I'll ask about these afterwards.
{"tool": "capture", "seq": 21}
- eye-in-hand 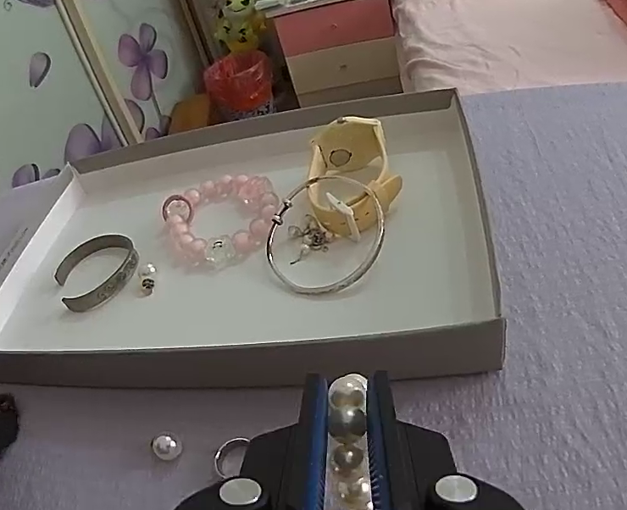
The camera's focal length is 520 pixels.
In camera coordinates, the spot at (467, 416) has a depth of 7.9 inches.
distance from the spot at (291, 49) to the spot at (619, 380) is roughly 75.3 inches
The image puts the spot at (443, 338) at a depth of 7.7 inches.
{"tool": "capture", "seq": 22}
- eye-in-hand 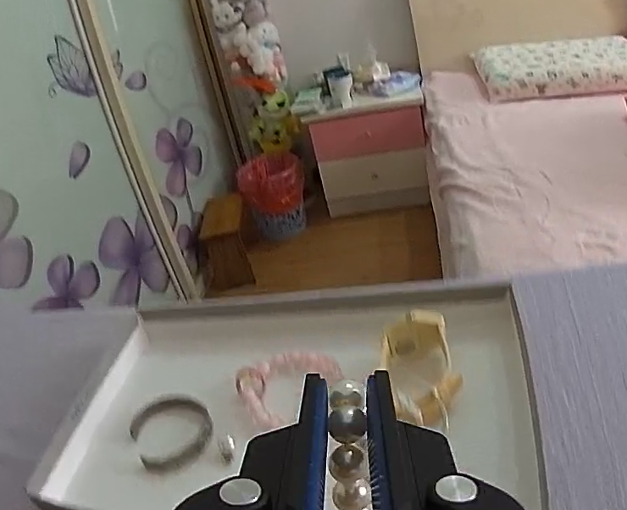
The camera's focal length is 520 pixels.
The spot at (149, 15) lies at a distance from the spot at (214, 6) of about 12.1 inches.
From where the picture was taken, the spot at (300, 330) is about 16.6 inches away.
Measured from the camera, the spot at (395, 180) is 79.8 inches away.
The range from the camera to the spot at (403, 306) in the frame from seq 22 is 15.7 inches.
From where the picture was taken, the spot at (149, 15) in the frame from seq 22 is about 66.7 inches away.
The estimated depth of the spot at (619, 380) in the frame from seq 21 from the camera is 7.4 inches.
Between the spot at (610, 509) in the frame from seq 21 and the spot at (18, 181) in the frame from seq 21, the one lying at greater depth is the spot at (18, 181) in the frame from seq 21.
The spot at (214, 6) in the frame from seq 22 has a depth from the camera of 74.4 inches.
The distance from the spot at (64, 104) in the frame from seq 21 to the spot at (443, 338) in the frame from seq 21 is 56.2 inches.
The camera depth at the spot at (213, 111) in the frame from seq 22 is 87.2 inches.
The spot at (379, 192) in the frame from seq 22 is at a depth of 81.5 inches.
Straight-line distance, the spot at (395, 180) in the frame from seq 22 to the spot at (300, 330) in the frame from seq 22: 66.1 inches.
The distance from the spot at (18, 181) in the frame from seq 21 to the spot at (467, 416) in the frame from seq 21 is 48.6 inches.
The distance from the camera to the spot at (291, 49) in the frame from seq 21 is 74.6 inches.
